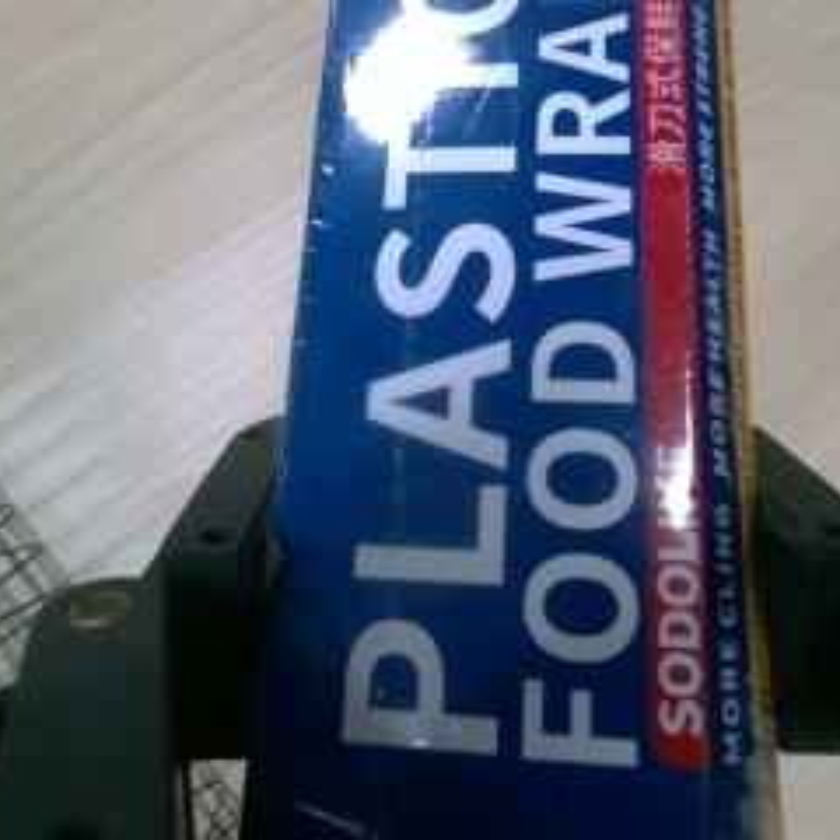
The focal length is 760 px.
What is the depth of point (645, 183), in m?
0.08
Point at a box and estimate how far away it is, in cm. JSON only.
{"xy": [502, 421], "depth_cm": 7.7}
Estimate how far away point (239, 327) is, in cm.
25.0
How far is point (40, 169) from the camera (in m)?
0.25
